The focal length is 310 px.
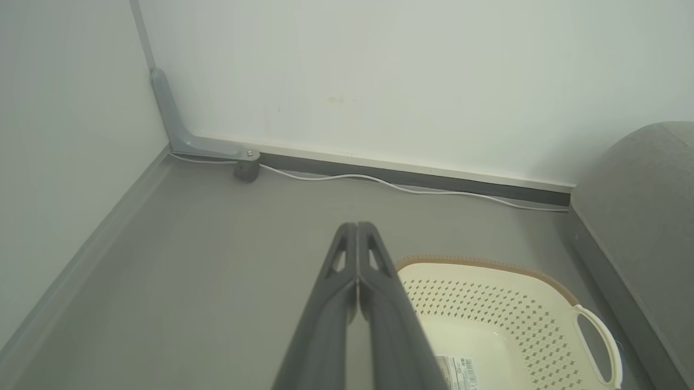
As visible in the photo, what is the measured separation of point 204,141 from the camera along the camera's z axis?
75.3 cm

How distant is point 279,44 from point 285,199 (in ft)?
1.093

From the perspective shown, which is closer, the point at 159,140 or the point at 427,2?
the point at 427,2

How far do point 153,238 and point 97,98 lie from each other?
0.272 m

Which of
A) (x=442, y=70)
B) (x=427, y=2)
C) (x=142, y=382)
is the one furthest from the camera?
(x=442, y=70)

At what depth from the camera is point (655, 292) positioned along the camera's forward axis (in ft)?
1.400

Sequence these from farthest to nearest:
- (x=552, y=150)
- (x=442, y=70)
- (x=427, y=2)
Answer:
(x=552, y=150) > (x=442, y=70) > (x=427, y=2)

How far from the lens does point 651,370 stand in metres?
0.428

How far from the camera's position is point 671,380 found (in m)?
0.384

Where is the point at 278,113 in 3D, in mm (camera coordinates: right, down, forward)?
(-156, -189, 726)

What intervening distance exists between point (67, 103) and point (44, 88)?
0.136 ft

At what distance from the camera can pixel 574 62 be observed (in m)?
0.584

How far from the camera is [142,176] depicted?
65.5cm

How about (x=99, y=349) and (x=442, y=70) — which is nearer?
(x=99, y=349)

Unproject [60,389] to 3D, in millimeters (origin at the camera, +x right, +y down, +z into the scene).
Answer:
(-407, 276, 411)

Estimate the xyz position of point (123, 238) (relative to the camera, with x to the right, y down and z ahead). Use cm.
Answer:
(-44.4, 8.8, 61.4)

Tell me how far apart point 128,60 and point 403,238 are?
2.099 feet

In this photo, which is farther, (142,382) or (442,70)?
(442,70)

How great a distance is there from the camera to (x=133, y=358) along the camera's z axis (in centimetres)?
45.2

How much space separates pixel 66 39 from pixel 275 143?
421 millimetres

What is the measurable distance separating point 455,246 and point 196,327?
53.4 centimetres

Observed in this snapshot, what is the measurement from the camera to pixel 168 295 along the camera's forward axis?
53.2 centimetres

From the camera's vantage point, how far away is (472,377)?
0.452 metres
